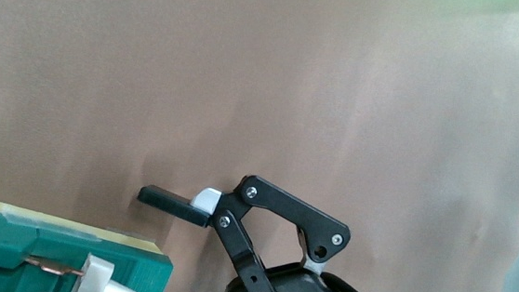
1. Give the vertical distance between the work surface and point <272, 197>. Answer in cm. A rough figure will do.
Measured up from the work surface, point <272, 197> is at 6 centimeters.
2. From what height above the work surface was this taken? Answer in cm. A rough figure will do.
The lens's height over the work surface is 18 centimeters.
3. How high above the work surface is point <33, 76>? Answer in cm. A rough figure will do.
Relative to the work surface, the height of point <33, 76> is 0 centimeters.
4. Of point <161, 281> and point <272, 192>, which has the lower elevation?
The one that's lower is point <161, 281>.
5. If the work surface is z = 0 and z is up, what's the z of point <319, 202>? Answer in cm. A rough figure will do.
Relative to the work surface, the height of point <319, 202> is 0 centimeters.
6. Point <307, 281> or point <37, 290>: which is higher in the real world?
Of point <307, 281> and point <37, 290>, point <307, 281> is higher.
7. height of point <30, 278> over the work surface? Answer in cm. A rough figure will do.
Relative to the work surface, the height of point <30, 278> is 4 centimeters.
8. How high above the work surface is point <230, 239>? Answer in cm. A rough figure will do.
Point <230, 239> is 5 centimeters above the work surface.
